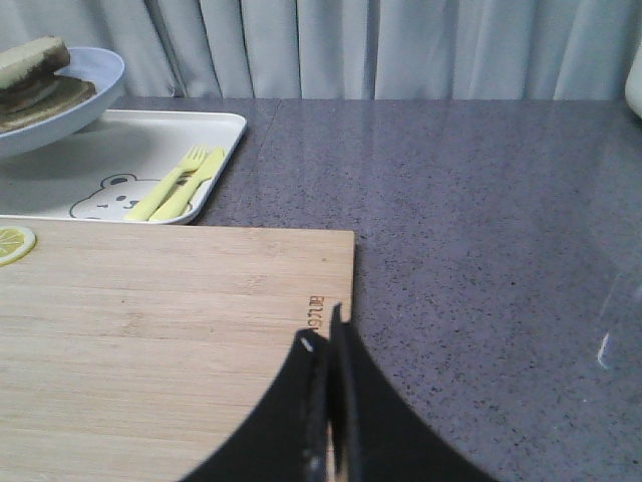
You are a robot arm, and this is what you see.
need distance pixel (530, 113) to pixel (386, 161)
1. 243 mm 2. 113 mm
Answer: 1
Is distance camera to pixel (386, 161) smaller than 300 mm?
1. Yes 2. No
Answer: 2
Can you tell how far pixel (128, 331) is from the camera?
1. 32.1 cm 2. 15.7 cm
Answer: 1
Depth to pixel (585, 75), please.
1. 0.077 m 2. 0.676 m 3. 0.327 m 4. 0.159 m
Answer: 2
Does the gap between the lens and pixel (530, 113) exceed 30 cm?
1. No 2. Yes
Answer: 2
